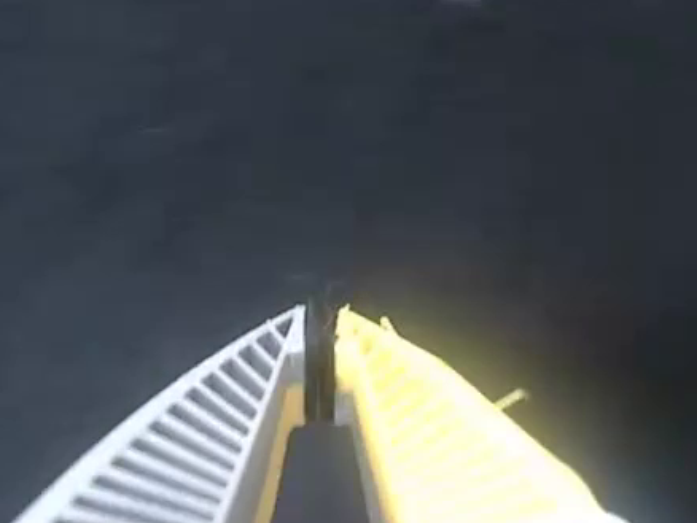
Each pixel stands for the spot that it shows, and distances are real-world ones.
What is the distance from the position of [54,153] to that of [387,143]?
4.73 inches

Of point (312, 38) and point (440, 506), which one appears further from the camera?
point (312, 38)

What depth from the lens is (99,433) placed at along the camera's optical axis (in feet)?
0.842

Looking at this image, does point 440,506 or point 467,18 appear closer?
point 440,506

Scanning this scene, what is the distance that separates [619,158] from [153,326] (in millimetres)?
173

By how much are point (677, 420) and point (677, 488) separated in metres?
0.021

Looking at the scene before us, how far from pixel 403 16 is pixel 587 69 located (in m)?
0.070

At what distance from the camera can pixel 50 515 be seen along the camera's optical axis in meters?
0.082

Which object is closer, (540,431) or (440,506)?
(440,506)

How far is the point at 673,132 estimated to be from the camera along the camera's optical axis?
0.247 m

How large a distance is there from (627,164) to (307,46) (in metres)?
0.122

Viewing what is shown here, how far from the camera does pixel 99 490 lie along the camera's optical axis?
0.086 m

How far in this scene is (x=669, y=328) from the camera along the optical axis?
0.793 feet

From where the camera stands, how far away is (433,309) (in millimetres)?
249

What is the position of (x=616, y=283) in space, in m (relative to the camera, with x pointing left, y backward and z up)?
(-0.092, -0.244, -0.008)

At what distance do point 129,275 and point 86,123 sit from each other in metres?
0.059

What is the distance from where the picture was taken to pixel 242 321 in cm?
25.4

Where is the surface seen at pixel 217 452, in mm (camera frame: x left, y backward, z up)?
(16, -92, -23)

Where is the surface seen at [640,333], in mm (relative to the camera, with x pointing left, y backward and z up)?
(-98, -242, -24)

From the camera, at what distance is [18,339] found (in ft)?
0.856

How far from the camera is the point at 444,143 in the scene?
0.255 m
